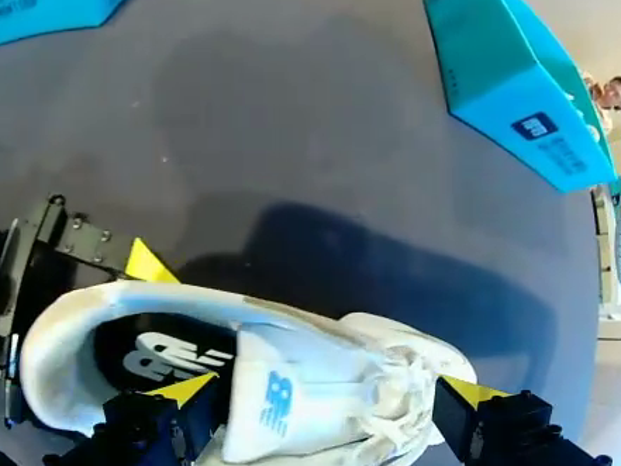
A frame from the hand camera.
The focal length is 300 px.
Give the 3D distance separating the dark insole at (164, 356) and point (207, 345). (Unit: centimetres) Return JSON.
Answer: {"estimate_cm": 3}
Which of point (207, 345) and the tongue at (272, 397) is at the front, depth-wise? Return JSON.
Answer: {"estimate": "tongue at (272, 397)"}
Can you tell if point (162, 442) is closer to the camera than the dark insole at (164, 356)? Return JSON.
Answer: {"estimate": true}
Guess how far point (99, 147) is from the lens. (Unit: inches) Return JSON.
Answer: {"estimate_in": 7}
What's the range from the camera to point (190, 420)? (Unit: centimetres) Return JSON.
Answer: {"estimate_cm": 7}
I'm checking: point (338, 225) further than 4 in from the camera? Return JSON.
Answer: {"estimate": true}
